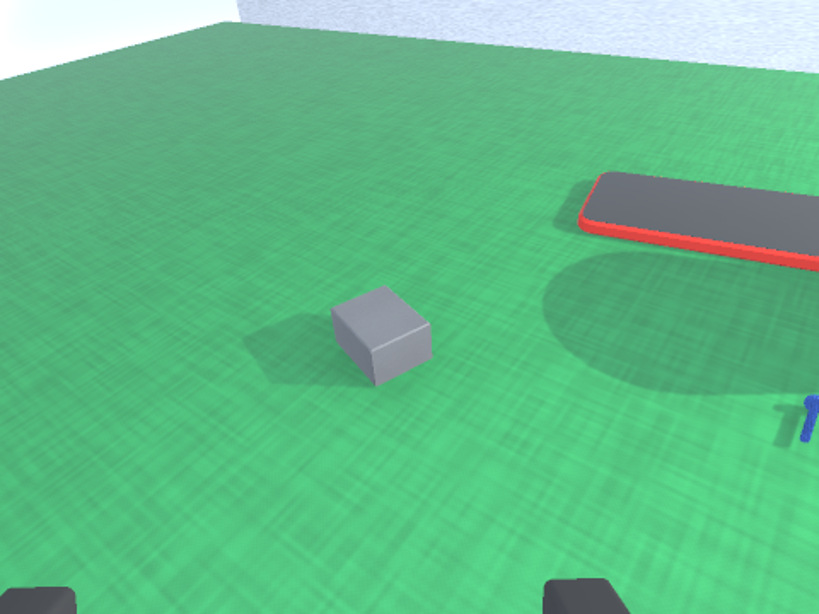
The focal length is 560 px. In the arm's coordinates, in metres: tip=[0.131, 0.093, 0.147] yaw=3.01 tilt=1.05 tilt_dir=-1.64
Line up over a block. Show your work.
Block: pixel (383, 335)
Going straight down, the gripper lands: below the image
Offset right in the image ≈ 0.006 m
Offset up in the image ≈ 0.134 m
Image right, in the arm's axes = (cos(yaw), sin(yaw)) = (cos(3.01), sin(3.01)) = (-0.991, 0.131)
Image up, in the arm's axes = (-sin(yaw), cos(yaw)) = (-0.131, -0.991)
Move = offset right × image right + offset up × image up = 0.006 × (-0.991, 0.131) + 0.134 × (-0.131, -0.991) = (-0.024, -0.132) m
New position = tip + move = (0.131, 0.093) + (-0.024, -0.132) = (0.107, -0.039) m
Distance to move = √((-0.024)² + (-0.132)²) = 0.134 m
Lined up already (within 0.02 m)? 0.134 ≥ 0.02, so no
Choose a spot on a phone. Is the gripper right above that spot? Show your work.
Phone: pixel (746, 224)
Going straight down, the gripper lands: below the image
Offset right in the image ≈ 0.203 m
Offset up in the image ≈ 0.220 m
Image right, in the arm's axes = (cos(yaw), sin(yaw)) = (cos(3.01), sin(3.01)) = (-0.991, 0.131)
Image up, in the arm's axes = (-sin(yaw), cos(yaw)) = (-0.131, -0.991)
Move = offset right × image right + offset up × image up = 0.203 × (-0.991, 0.131) + 0.220 × (-0.131, -0.991) = (-0.230, -0.191) m
New position = tip + move = (0.131, 0.093) + (-0.230, -0.191) = (-0.099, -0.098) m
Distance to move = √((-0.230)² + (-0.191)²) = 0.299 m
Lined up (within 0.02 m)? 0.299 ≥ 0.02, so no
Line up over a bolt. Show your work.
Bolt: pixel (813, 413)
Going straight down, the gripper lands: below the image
Offset right in the image ≈ 0.161 m
Offset up in the image ≈ 0.092 m
Image right, in the arm's axes = (cos(yaw), sin(yaw)) = (cos(3.01), sin(3.01)) = (-0.991, 0.131)
Image up, in the arm's axes = (-sin(yaw), cos(yaw)) = (-0.131, -0.991)
Move = offset right × image right + offset up × image up = 0.161 × (-0.991, 0.131) + 0.092 × (-0.131, -0.991) = (-0.172, -0.070) m
New position = tip + move = (0.131, 0.093) + (-0.172, -0.070) = (-0.041, 0.023) m
Distance to move = √((-0.172)² + (-0.070)²) = 0.186 m
Lined up already (within 0.02 m)? 0.186 ≥ 0.02, so no
